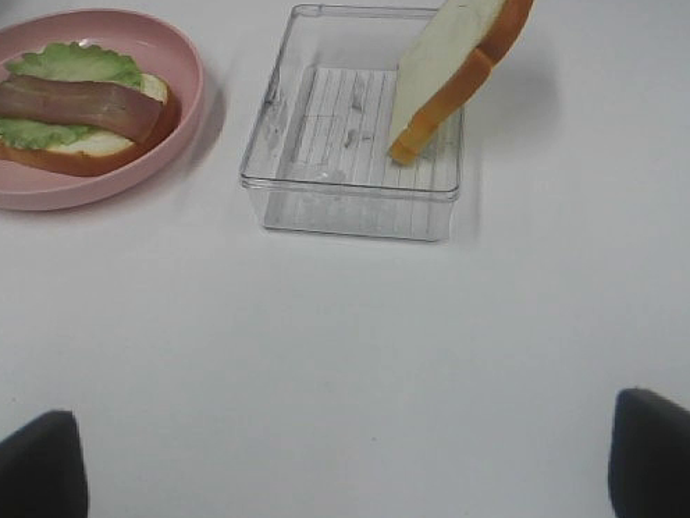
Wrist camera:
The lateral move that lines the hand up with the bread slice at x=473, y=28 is 0.089 metres to the right.
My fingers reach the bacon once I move 0.141 metres to the left, 0.004 metres up and 0.380 metres forward.
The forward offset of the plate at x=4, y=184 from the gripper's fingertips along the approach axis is 0.369 metres.
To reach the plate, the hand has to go left.
